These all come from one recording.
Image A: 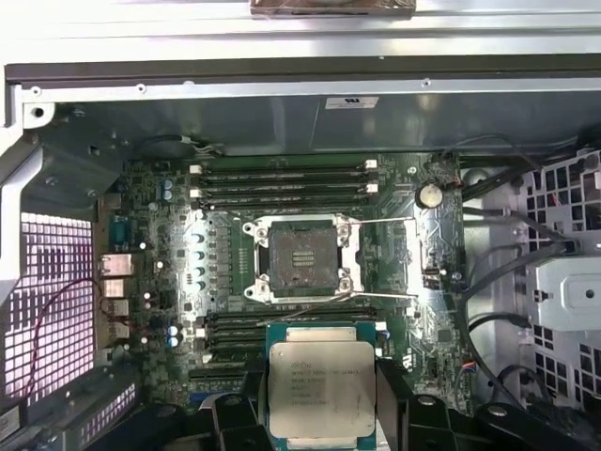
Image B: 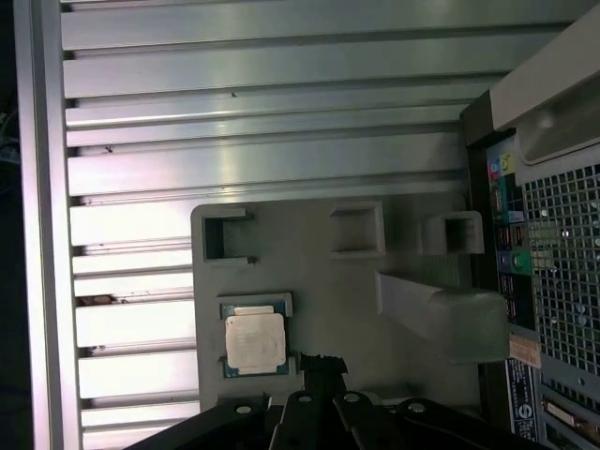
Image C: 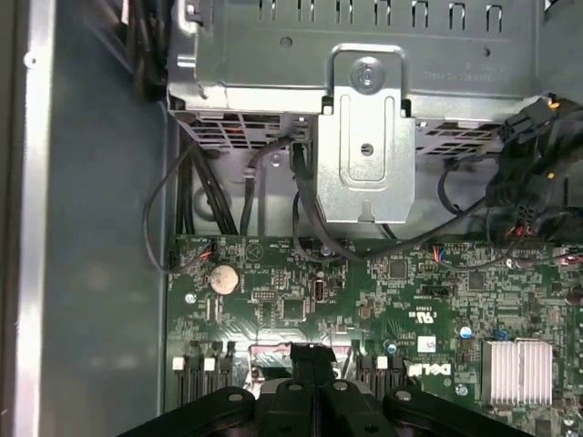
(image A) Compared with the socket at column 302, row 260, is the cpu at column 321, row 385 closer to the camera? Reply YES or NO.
YES.
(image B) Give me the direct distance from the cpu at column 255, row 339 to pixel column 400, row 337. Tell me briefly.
Somewhere around 11.2 cm.
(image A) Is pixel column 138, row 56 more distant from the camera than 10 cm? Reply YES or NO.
YES.
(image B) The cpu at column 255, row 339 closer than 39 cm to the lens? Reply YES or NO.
YES.
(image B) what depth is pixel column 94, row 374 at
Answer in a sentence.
It's roughly 28.6 cm from the lens.
